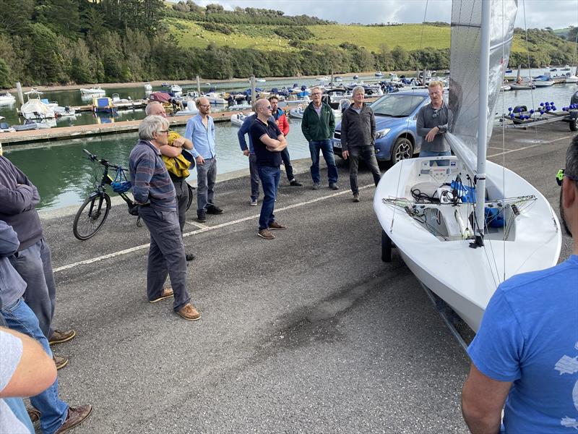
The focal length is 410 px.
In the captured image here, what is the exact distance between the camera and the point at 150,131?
3875mm

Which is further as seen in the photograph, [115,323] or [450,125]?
[450,125]

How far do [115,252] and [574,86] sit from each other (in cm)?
6037

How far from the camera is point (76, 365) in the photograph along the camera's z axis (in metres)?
3.49

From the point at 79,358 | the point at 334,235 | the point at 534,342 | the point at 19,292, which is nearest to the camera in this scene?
the point at 534,342

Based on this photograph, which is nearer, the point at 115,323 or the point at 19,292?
the point at 19,292

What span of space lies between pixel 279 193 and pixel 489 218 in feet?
15.8

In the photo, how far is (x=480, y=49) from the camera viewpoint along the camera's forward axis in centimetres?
341

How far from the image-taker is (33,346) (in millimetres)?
1217

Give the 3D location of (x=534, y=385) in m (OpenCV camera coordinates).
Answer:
(0.68, 0.47, 1.13)

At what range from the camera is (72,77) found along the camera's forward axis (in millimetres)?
76375

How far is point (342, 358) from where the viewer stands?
3430 millimetres

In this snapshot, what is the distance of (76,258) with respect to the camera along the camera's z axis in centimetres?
565

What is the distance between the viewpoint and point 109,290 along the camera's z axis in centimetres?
474

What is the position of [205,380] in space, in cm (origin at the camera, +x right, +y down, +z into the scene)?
(-66, 129, 324)

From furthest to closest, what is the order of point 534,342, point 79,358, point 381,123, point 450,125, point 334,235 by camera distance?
point 381,123, point 334,235, point 450,125, point 79,358, point 534,342

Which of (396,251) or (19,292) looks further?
(396,251)

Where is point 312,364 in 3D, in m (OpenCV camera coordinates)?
(0.19, 1.22, 3.37)

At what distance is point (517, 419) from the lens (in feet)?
4.01

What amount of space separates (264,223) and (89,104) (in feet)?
164

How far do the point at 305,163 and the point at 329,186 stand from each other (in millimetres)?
2665

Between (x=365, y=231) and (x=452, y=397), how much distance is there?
137 inches

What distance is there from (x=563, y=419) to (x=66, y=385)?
341cm
